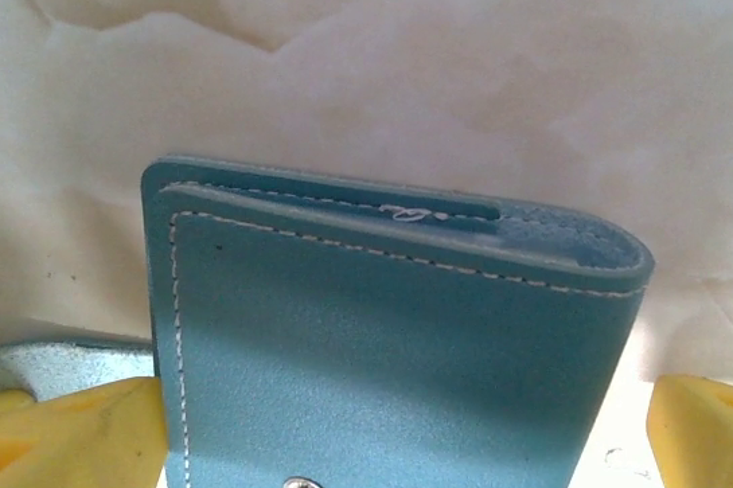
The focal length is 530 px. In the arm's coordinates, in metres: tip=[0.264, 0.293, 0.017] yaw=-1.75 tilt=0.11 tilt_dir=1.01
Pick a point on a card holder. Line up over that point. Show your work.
Card holder: pixel (393, 371)
Spot straight below the gripper: (409, 401)
Error right in the picture ≈ -0.001 m
Error up in the picture ≈ 0.016 m
Picture right, in the arm's axes = (cos(yaw), sin(yaw)) = (cos(-1.75), sin(-1.75)) = (-0.178, -0.984)
Picture up, in the arm's axes = (-sin(yaw), cos(yaw)) = (0.984, -0.178)
Move = error right × picture right + error up × picture up = -0.001 × (-0.178, -0.984) + 0.016 × (0.984, -0.178) = (0.016, -0.002) m
Target = tip + move = (0.264, 0.293) + (0.016, -0.002) = (0.280, 0.291) m
Distance to move = √(0.016² + (-0.002)²) = 0.016 m
Lined up to begin with (within 0.02 m)? 0.016 < 0.02, so yes
